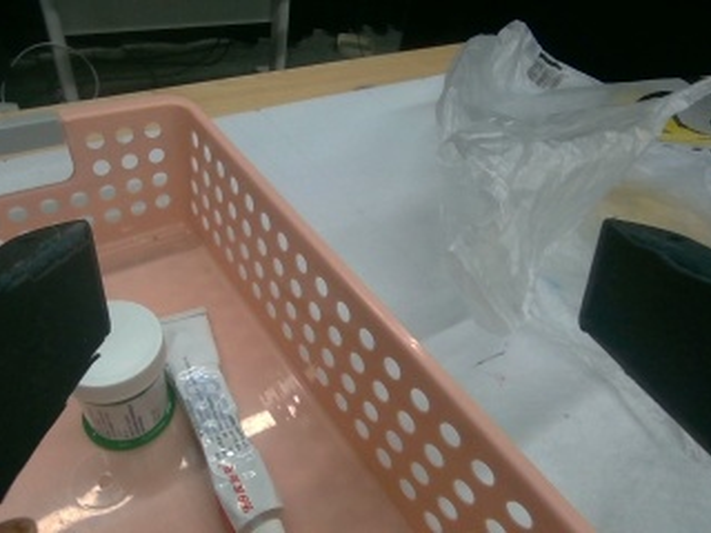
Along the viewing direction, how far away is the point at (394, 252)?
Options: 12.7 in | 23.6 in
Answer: 12.7 in
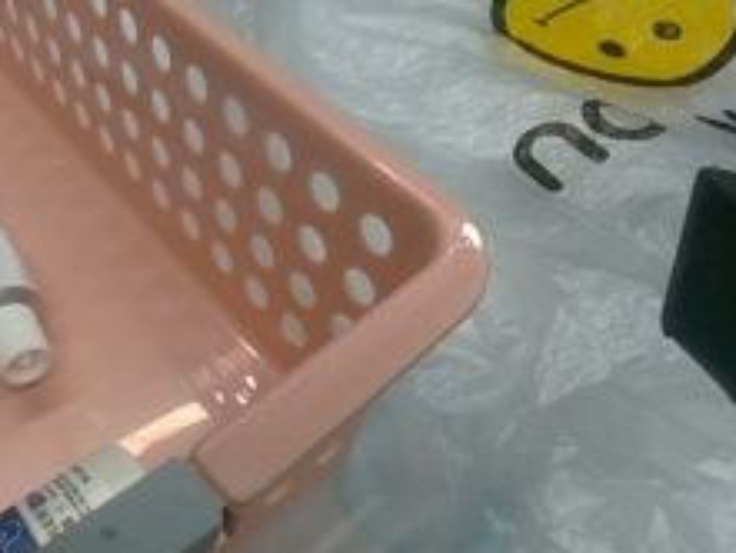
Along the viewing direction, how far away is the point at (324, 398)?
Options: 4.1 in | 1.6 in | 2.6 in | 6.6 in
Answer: 4.1 in
